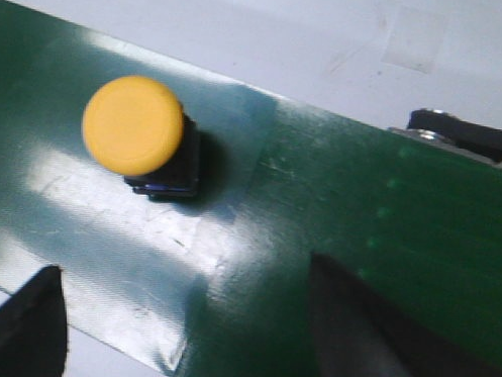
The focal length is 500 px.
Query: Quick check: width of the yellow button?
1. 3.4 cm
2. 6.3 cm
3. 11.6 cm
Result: 1. 3.4 cm
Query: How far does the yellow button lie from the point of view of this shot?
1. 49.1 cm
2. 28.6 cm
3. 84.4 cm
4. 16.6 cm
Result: 4. 16.6 cm
